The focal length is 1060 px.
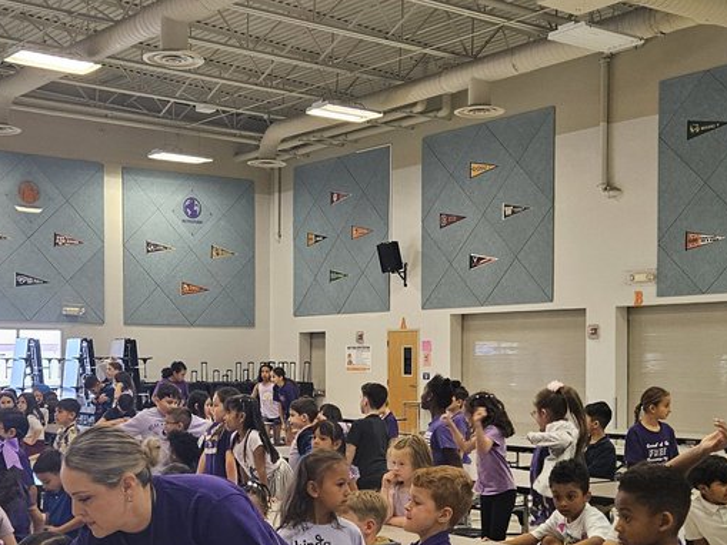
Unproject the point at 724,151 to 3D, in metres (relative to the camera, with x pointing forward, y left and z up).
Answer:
(12.74, -4.18, 1.37)

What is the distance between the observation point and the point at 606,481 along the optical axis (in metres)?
7.49

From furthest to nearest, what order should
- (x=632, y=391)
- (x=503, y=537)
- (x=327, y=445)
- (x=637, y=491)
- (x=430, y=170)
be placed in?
(x=430, y=170)
(x=632, y=391)
(x=503, y=537)
(x=327, y=445)
(x=637, y=491)

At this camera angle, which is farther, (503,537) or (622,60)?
(622,60)

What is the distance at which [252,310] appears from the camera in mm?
19308

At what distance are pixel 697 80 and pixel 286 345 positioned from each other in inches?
345

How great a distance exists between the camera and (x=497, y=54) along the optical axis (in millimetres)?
14003

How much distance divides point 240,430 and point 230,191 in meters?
12.1

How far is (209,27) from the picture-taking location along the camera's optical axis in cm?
1387

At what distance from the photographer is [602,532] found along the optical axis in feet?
17.6

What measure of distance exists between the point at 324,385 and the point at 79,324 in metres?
4.32

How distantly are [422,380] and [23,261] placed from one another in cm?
663

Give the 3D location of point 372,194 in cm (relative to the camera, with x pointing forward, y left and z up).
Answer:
(1754, -12, 125)

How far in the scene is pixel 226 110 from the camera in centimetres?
1611

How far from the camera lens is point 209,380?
18.4 m

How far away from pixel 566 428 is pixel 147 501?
5.20 meters

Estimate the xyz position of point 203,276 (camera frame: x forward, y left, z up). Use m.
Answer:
(18.81, 2.86, -0.08)

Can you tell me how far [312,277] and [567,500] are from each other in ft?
44.2

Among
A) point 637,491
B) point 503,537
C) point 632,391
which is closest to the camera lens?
point 637,491

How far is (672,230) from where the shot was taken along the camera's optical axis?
13193 millimetres

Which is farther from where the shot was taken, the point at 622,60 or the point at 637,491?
the point at 622,60

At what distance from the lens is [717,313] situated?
12.8m

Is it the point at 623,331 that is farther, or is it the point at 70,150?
the point at 70,150
